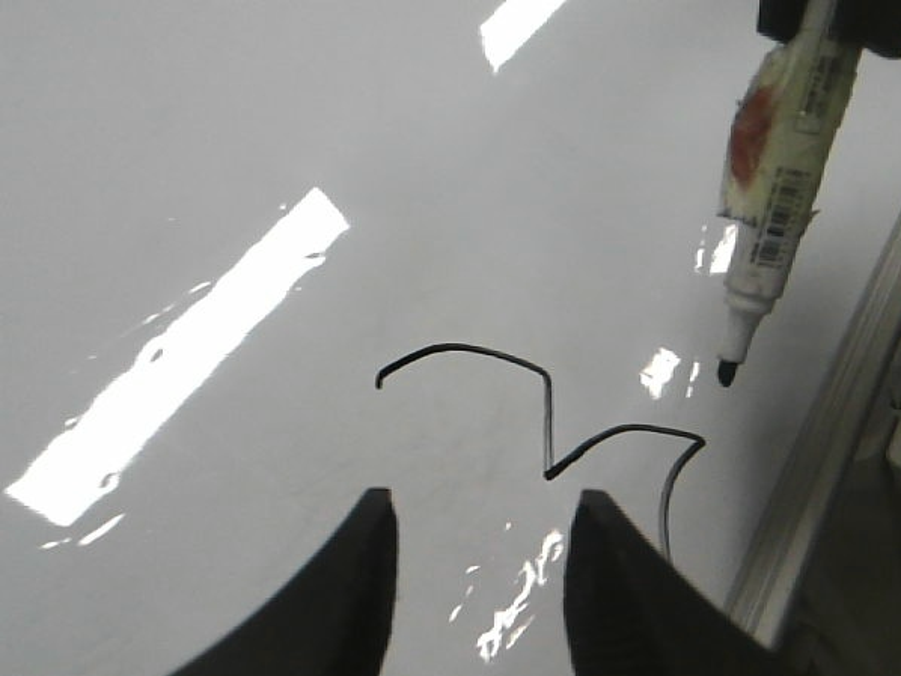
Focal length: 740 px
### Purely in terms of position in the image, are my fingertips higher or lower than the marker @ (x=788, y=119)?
lower

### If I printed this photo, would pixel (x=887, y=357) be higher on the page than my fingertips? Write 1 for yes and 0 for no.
1

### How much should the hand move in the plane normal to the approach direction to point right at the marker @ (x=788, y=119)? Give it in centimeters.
right: 7.4 and up: 5.7

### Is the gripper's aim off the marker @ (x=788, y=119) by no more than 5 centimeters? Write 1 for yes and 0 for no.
0

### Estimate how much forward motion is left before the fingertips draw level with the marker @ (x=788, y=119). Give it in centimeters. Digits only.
8.4

